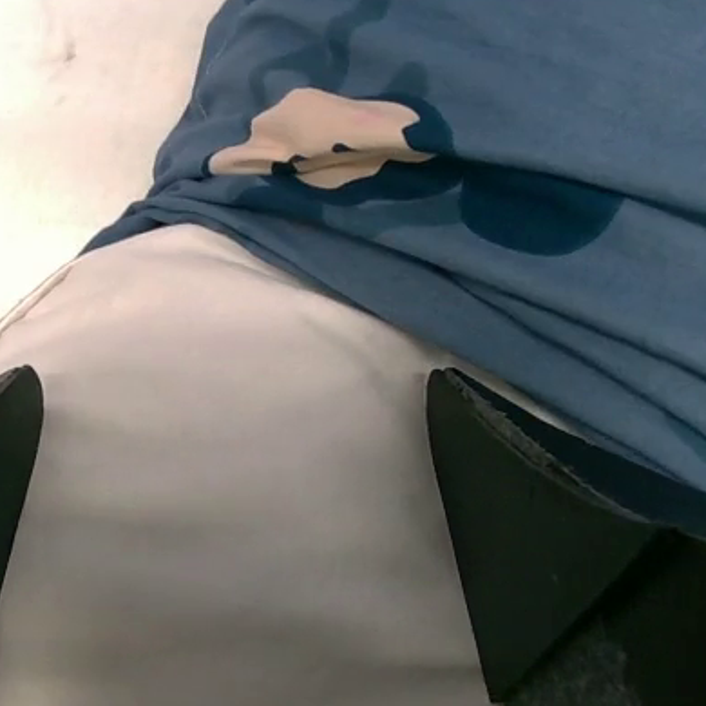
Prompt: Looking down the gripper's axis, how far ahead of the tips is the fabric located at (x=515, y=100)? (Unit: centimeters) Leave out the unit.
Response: 3.4

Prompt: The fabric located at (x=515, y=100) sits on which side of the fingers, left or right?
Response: right

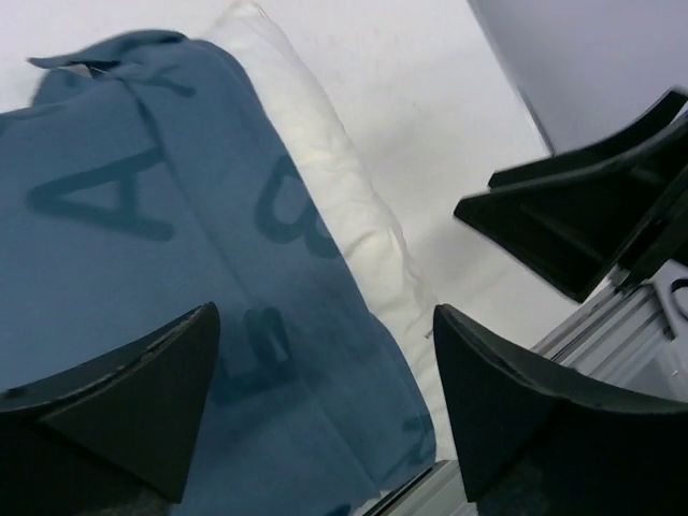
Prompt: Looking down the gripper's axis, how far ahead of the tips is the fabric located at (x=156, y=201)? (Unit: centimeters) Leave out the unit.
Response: 7.8

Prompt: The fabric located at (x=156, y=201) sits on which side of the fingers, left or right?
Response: left

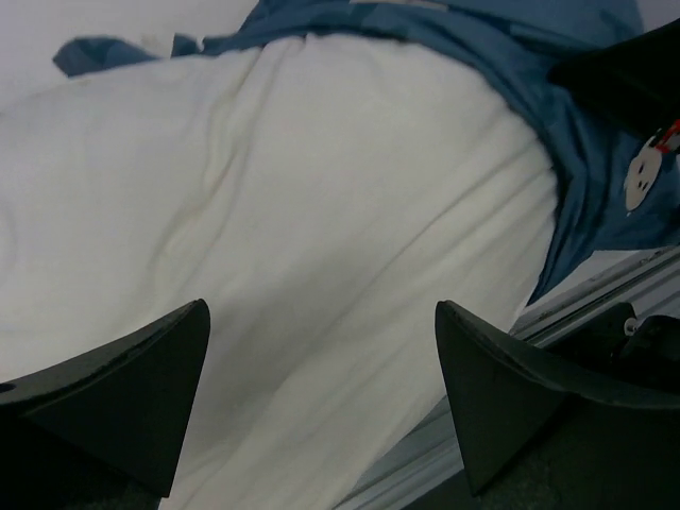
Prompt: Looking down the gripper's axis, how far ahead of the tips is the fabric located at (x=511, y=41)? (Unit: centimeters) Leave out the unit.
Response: 19.8

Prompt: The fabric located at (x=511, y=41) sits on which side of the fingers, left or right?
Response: right

